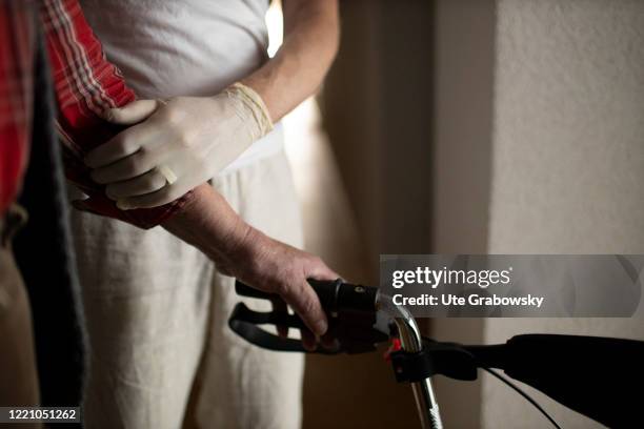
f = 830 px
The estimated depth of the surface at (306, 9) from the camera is 0.94 meters.
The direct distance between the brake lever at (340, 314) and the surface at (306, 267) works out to 0.06 meters.
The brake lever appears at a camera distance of 0.79 meters.
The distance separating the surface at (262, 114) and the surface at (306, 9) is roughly 0.18 meters.
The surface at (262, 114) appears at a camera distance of 0.83 meters.
